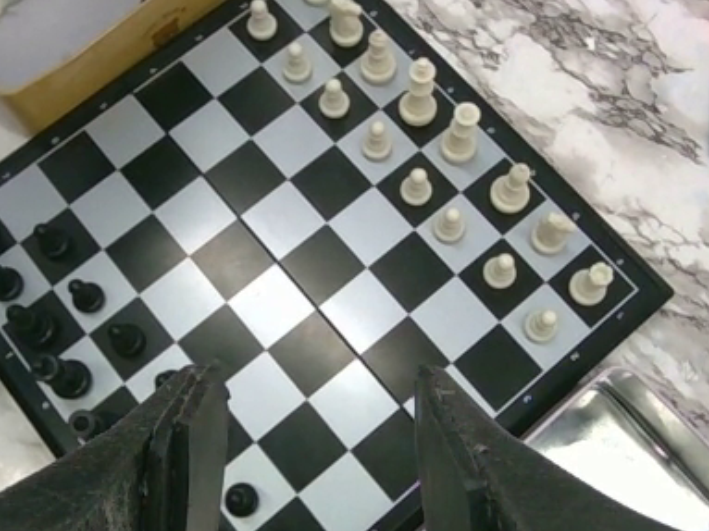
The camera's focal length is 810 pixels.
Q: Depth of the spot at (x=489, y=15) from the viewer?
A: Approximately 467 millimeters
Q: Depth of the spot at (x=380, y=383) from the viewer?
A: Approximately 386 millimeters
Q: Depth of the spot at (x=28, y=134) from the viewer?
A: Approximately 430 millimeters
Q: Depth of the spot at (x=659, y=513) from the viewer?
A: Approximately 379 millimeters
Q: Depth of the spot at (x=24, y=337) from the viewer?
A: Approximately 387 millimeters
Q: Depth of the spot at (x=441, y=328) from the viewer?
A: Approximately 394 millimeters
